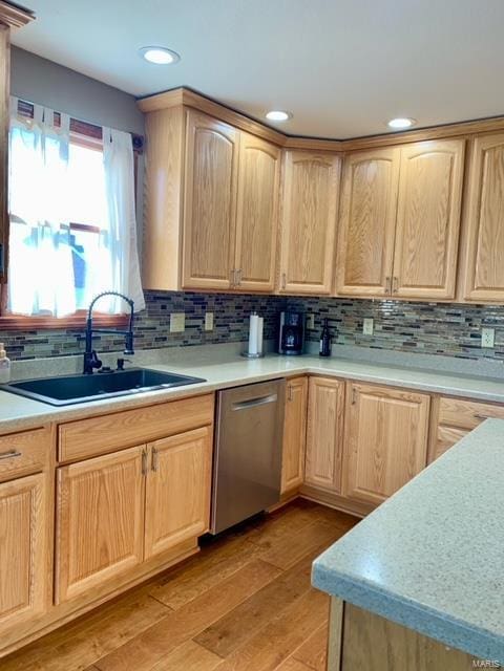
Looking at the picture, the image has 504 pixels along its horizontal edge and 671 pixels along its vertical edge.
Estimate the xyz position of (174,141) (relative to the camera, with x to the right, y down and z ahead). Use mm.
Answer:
(-391, -987, 2551)

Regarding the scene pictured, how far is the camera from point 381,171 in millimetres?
3064

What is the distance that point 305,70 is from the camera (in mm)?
2186

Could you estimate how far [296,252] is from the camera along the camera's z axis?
322 centimetres

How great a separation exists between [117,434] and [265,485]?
3.60ft

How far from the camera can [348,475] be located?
296 cm

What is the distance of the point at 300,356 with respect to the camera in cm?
347

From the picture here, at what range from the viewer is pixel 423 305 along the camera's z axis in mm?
3182

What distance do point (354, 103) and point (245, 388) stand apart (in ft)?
5.07

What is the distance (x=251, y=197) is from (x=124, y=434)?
5.34 feet

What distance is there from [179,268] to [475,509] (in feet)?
6.12

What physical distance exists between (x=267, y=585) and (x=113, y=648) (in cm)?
73

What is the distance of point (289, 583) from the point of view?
232 centimetres

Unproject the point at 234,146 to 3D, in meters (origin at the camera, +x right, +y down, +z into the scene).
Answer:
(-0.10, -1.06, 2.82)

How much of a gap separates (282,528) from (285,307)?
162 centimetres

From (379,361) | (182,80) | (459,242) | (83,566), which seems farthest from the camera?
(379,361)

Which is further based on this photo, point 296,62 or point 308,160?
point 308,160

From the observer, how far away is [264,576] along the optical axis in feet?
7.76

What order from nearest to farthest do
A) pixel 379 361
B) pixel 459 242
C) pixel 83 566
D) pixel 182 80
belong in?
1. pixel 83 566
2. pixel 182 80
3. pixel 459 242
4. pixel 379 361

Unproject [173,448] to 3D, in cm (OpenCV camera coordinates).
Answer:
(-35, 50, 225)

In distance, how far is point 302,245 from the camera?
3.22m

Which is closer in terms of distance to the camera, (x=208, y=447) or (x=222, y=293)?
(x=208, y=447)
